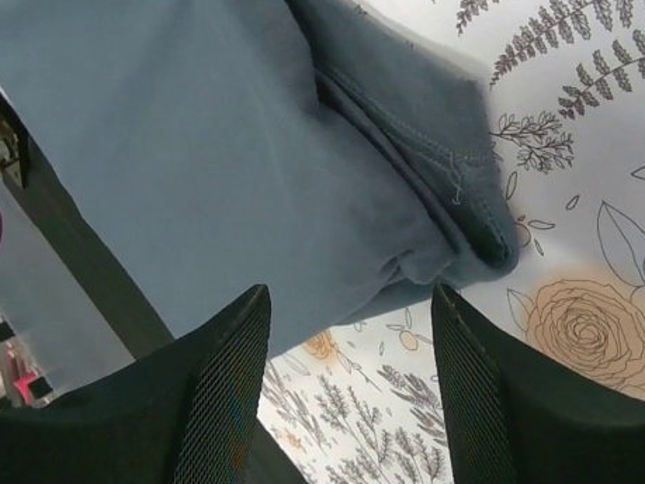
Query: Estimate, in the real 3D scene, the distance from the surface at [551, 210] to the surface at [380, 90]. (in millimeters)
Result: 66 mm
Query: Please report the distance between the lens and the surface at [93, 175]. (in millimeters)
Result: 278 mm
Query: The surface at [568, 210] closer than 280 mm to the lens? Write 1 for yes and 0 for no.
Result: 1
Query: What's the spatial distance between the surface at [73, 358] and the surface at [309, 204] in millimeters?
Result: 558 mm
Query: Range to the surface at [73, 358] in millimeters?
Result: 649 mm
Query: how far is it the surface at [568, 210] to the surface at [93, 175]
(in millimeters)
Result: 223 mm
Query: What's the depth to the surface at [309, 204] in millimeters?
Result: 189 mm
